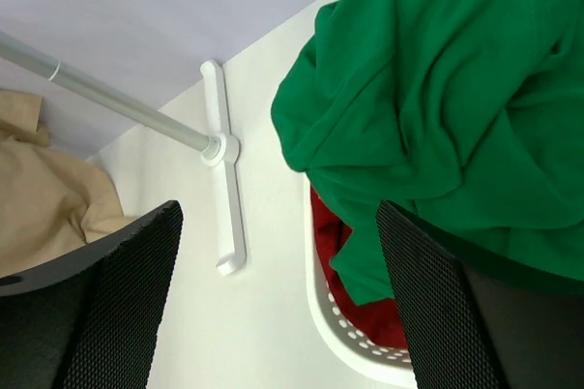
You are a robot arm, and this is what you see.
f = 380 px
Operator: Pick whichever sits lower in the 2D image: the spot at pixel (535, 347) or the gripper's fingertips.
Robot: The spot at pixel (535, 347).
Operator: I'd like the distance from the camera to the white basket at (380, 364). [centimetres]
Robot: Around 26.4 cm.
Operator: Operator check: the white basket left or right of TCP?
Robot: Right.
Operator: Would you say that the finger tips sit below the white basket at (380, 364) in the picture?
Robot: No.
